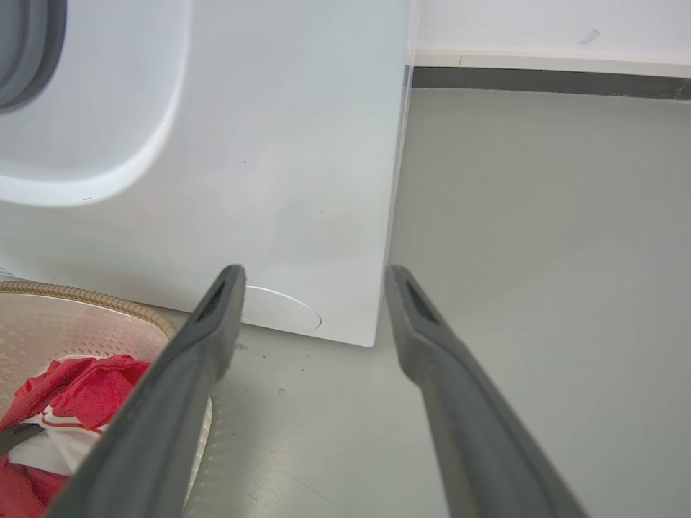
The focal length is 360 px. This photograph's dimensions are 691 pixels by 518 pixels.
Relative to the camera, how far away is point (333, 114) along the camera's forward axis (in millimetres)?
162

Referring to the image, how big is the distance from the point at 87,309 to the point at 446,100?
71.9 cm

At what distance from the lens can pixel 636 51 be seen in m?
0.64

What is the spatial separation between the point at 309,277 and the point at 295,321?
11.0 cm

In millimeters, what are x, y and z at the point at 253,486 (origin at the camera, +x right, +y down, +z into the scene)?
(-96, 238, 359)

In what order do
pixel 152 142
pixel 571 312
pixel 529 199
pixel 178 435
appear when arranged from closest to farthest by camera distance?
pixel 178 435, pixel 152 142, pixel 571 312, pixel 529 199

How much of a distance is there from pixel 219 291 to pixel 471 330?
0.41 metres

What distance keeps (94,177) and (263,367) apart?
28.0 cm

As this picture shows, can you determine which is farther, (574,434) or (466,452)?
(574,434)

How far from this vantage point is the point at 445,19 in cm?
65.2

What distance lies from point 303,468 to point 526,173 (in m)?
0.54

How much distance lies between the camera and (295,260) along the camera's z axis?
27.7cm

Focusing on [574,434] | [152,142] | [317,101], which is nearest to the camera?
[317,101]

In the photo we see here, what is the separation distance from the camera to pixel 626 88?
68.6 cm

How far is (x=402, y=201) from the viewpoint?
0.58 metres

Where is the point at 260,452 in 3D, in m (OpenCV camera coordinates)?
(-0.093, 0.211, 0.377)

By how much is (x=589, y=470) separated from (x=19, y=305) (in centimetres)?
61.6

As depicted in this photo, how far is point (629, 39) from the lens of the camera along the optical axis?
0.62 metres

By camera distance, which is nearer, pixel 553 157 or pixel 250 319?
pixel 250 319

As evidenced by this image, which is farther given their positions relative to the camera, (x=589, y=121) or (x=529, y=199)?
(x=589, y=121)

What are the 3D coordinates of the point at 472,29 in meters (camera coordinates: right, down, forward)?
(0.232, -0.423, 0.660)

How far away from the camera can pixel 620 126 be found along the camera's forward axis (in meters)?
0.65

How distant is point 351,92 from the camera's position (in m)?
0.15
